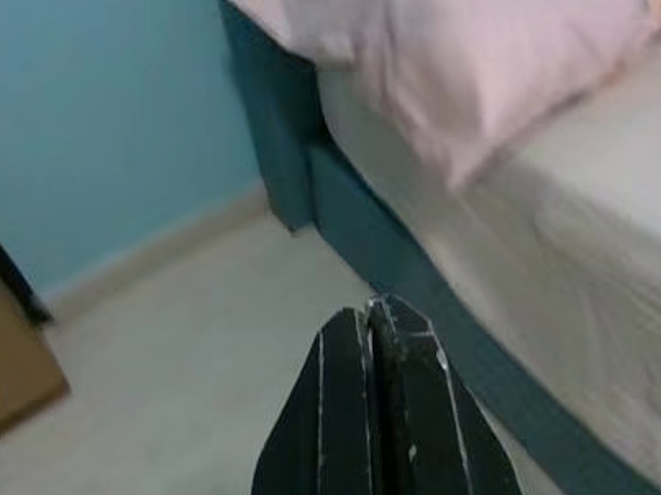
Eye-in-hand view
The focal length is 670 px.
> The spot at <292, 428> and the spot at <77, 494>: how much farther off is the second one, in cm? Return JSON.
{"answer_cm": 78.5}
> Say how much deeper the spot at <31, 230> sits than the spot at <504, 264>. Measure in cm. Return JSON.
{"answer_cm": 24.5}
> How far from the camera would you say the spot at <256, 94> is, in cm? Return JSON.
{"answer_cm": 91.0}
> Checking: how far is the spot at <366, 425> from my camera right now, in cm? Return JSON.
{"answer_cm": 7.5}
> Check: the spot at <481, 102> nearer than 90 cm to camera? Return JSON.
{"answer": true}
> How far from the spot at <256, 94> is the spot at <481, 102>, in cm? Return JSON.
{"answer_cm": 43.7}
